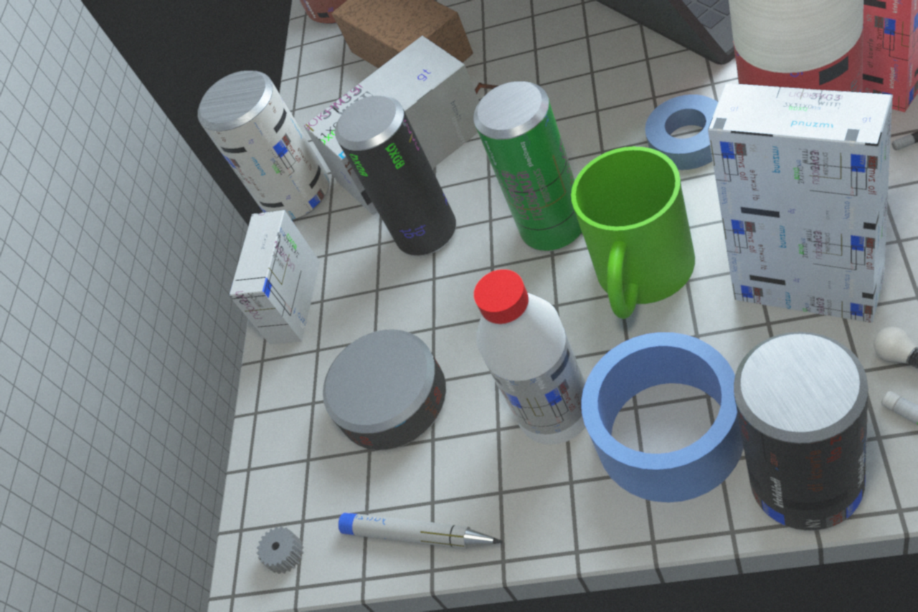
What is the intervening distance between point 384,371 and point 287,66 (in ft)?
1.418

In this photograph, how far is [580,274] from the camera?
0.754m

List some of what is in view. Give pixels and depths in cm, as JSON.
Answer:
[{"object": "marker", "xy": [413, 531], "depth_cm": 65.9}, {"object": "bottle", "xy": [529, 358], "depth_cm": 59.9}]

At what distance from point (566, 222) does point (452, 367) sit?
5.41 inches

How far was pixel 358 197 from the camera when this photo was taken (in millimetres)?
856

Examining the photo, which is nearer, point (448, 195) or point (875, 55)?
point (875, 55)

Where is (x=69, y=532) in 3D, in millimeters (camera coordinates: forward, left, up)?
(1108, 428, -250)

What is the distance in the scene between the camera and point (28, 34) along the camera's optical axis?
1205mm

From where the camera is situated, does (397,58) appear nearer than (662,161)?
No

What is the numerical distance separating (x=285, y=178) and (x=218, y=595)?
34.0 cm

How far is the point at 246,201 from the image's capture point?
7.750 feet

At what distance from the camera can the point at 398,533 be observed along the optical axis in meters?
0.663

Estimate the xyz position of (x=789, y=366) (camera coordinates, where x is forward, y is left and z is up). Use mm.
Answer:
(525, -172, -32)

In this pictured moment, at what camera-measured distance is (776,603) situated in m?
1.491

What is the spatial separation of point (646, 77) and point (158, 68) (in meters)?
2.229

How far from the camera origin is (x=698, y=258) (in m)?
0.730

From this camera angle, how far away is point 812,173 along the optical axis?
0.564m

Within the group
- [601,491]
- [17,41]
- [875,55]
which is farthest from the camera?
[17,41]
